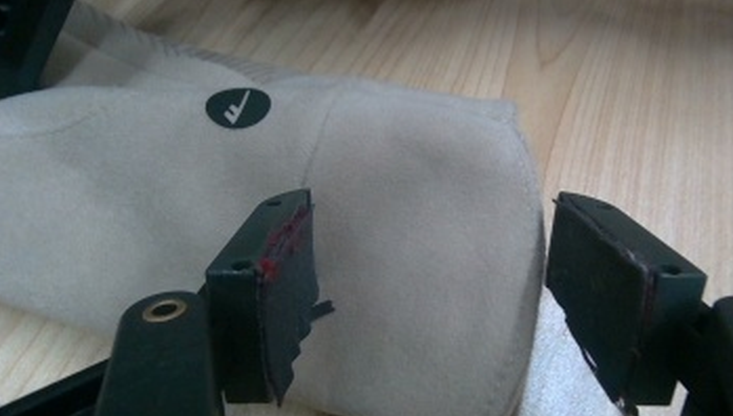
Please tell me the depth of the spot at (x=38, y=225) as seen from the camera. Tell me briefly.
That's 10.6 cm.
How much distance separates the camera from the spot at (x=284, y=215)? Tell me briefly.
Somewhere near 8.0 cm.
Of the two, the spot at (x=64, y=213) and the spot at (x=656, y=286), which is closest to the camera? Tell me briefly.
The spot at (x=656, y=286), I think.
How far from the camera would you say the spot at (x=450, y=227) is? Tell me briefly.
The spot at (x=450, y=227) sits about 10.0 cm away.
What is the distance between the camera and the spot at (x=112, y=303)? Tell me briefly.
That's 10.3 cm.
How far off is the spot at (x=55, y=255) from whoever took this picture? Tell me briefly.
It's 10.5 cm away.
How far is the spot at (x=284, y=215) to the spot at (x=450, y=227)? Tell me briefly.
Just about 3.8 cm.
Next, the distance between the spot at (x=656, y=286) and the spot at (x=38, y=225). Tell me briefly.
They're about 12.2 cm apart.
